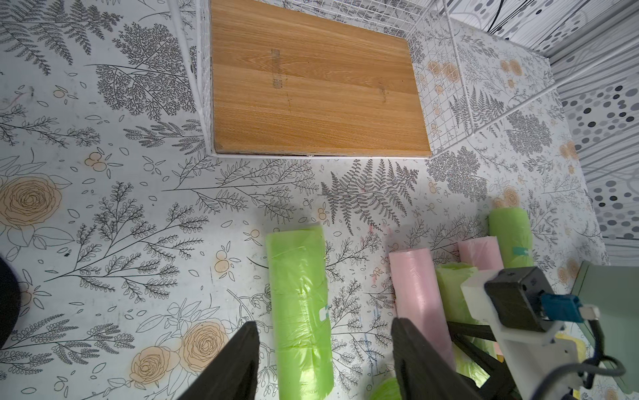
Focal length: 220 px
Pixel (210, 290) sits 21.4 cm from the camera.
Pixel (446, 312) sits 27.0 cm from the camera.
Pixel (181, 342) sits 19.9 cm from the camera.
